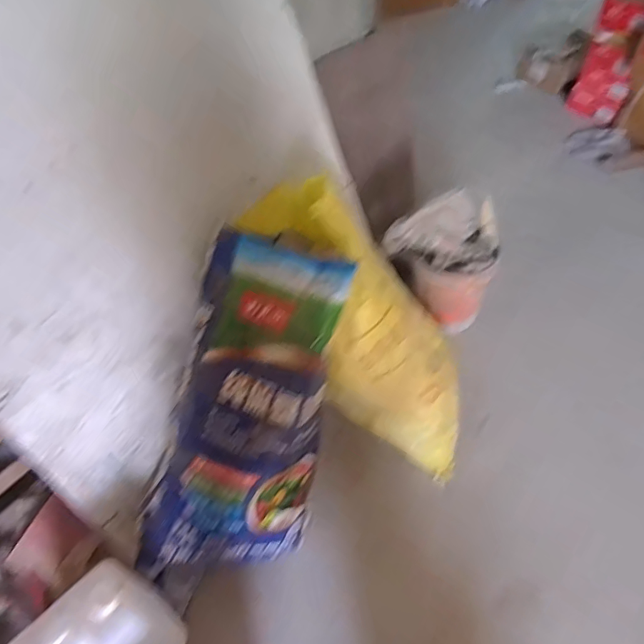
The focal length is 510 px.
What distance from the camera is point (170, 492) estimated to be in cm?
131.2

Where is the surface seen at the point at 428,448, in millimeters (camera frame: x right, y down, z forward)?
(331, 393, 1591)

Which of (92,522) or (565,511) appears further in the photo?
(565,511)

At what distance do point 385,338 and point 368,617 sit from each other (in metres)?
0.853

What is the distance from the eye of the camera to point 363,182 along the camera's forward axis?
218.1cm

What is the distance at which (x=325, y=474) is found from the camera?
1.713m

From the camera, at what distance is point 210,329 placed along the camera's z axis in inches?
47.62

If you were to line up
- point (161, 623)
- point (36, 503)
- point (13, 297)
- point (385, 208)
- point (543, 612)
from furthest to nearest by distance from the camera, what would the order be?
point (385, 208) → point (36, 503) → point (543, 612) → point (161, 623) → point (13, 297)

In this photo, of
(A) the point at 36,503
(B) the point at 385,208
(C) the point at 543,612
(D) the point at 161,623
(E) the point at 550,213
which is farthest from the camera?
(E) the point at 550,213

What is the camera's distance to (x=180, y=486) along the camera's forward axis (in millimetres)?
1246

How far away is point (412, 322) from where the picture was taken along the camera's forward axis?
1454mm

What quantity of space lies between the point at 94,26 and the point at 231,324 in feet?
3.024

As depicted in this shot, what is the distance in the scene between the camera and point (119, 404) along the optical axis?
1330mm

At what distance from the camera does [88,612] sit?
1087 mm

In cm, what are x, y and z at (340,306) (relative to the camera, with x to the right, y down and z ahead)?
(4.0, -3.3, 111.7)

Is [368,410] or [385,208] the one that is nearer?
[368,410]

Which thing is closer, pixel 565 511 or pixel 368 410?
pixel 368 410

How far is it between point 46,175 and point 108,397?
0.548 m

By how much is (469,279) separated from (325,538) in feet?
3.258

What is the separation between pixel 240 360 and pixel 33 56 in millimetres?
938

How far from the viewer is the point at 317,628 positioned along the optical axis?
1.500 metres

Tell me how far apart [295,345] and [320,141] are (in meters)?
0.738

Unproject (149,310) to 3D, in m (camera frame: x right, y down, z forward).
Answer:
(-0.452, -0.031, 1.344)
